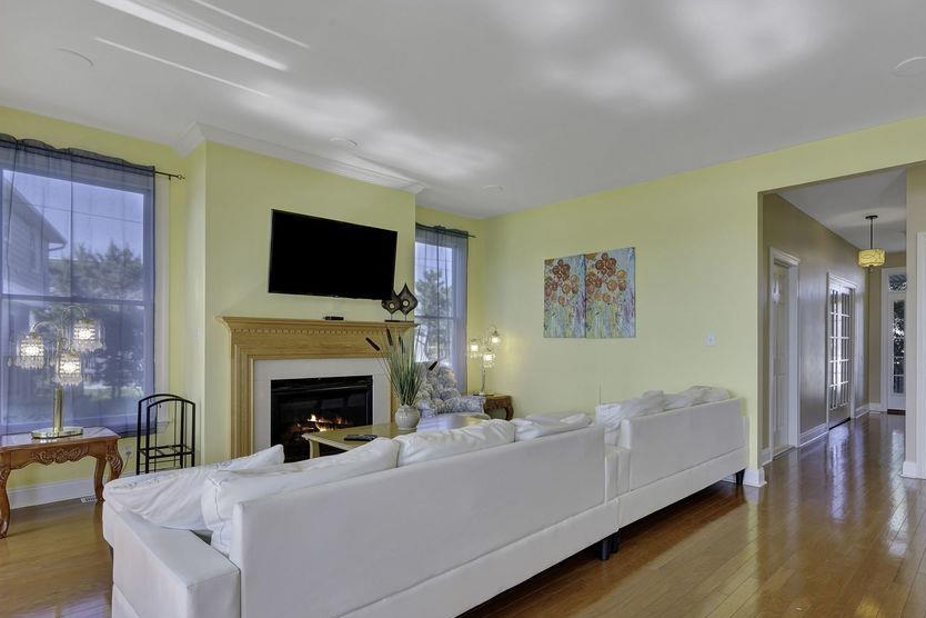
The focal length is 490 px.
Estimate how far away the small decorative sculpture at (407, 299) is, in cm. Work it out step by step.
Opposite edges: (405, 283), (410, 315)
True span: about 33.4 cm
Span in pixels = sqrt((410 - 405)^2 + (315 - 283)^2) = 32 px
Depth = focal length * true span / span in pixels = 490 * 33.4 / 32 = 511.4 cm
